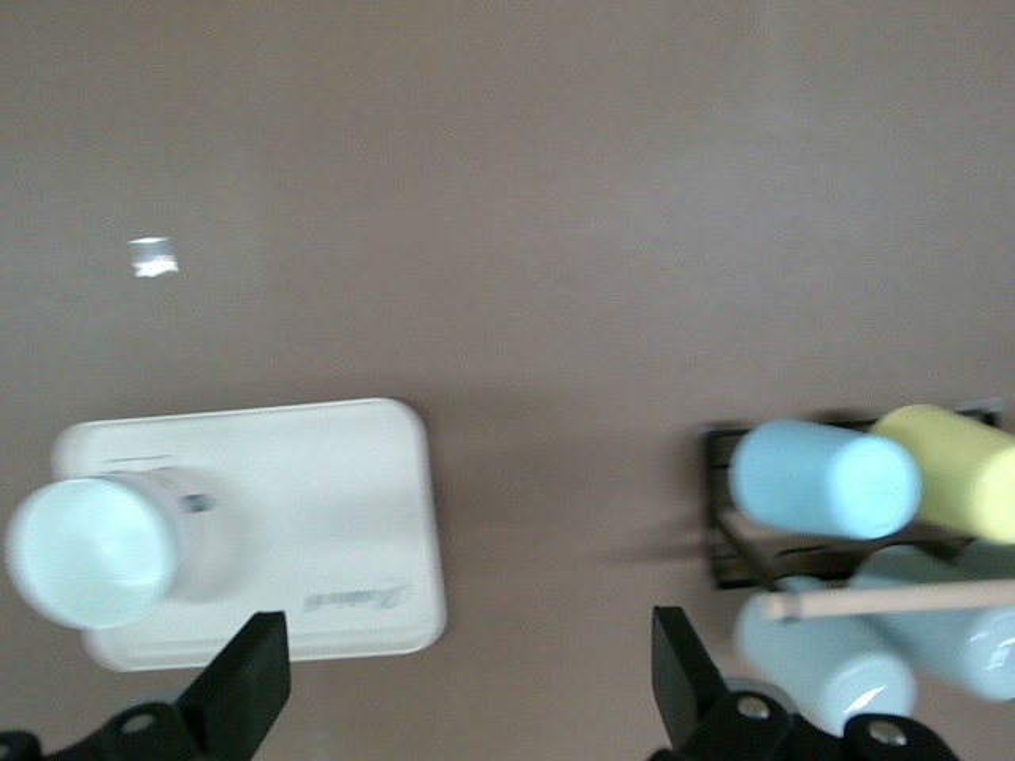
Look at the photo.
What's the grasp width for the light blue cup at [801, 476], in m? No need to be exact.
0.07 meters
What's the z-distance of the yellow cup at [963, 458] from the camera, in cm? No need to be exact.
34 centimeters
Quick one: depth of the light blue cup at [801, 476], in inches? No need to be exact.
14 inches
